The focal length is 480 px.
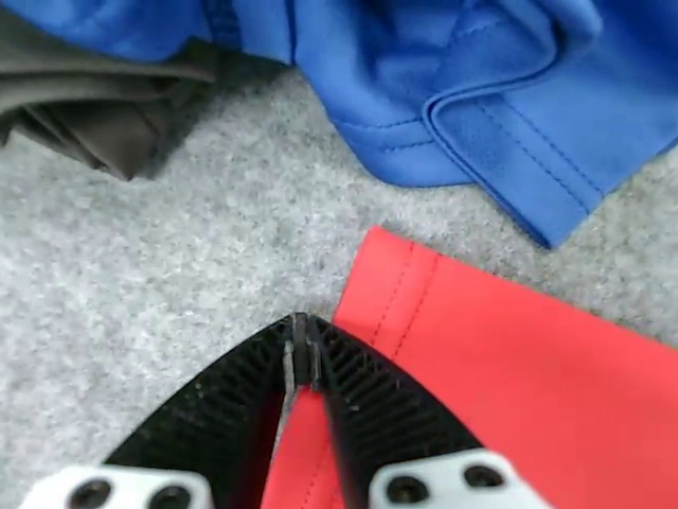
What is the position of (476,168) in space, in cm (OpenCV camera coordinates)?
(3.7, -2.0, 12.0)

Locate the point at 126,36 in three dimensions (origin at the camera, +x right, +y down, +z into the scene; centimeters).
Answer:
(-3.1, -3.3, 7.6)

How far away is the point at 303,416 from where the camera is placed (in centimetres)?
12.2

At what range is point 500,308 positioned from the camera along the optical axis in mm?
122

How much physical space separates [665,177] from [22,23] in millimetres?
148

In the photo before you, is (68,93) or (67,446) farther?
(67,446)

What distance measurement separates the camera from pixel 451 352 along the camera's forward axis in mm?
123

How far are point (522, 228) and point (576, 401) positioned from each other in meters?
0.046

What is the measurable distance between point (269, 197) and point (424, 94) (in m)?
0.045

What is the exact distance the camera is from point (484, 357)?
0.403 feet

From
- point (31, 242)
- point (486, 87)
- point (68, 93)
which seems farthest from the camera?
point (31, 242)

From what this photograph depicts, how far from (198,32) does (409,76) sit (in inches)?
1.97

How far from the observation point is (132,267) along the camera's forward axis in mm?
124

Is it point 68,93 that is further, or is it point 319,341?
point 319,341

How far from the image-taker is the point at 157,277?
4.90 inches

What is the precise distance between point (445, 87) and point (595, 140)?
0.044 meters

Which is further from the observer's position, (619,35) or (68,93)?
(619,35)

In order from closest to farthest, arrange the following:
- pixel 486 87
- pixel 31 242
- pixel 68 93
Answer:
1. pixel 68 93
2. pixel 486 87
3. pixel 31 242

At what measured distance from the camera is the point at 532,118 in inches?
4.67

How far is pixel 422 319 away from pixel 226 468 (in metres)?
0.063

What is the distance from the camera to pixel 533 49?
0.091 m

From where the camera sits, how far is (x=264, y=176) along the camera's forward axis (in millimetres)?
122

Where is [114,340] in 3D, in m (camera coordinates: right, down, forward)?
(-0.055, 0.024, 0.126)
